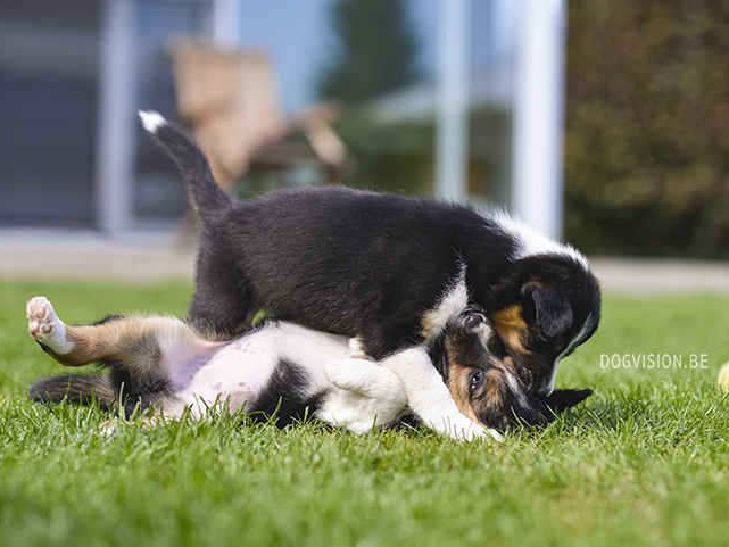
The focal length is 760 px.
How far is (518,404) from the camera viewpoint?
2316 mm

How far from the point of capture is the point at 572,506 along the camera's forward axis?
63.4 inches

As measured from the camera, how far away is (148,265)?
286 inches

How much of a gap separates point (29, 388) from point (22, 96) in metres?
8.64

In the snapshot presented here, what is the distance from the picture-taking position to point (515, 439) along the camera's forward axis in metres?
2.17

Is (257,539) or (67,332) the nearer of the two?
(257,539)

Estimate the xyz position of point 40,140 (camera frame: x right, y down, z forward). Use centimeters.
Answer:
(-427, -175, 1011)

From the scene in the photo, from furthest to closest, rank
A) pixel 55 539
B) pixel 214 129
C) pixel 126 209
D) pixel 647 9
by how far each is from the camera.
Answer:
pixel 647 9 → pixel 126 209 → pixel 214 129 → pixel 55 539

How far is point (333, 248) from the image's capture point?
245 cm

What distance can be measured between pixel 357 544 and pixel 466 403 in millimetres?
1099

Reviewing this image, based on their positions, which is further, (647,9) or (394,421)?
(647,9)

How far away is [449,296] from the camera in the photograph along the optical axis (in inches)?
92.3

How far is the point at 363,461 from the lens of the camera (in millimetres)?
1851

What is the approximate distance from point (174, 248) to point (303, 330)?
6.03 m

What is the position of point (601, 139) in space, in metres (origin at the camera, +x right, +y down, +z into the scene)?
(3.64, -2.07, 11.67)

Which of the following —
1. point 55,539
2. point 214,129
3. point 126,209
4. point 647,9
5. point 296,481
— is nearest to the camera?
point 55,539

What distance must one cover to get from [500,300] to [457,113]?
6.46m

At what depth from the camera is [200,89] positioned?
8.06 m

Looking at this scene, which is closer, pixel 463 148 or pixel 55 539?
pixel 55 539

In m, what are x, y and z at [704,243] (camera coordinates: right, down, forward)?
(5.67, -0.49, 12.60)

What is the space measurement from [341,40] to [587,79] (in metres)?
4.56

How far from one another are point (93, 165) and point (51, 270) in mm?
3738

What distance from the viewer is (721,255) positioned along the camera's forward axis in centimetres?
1269
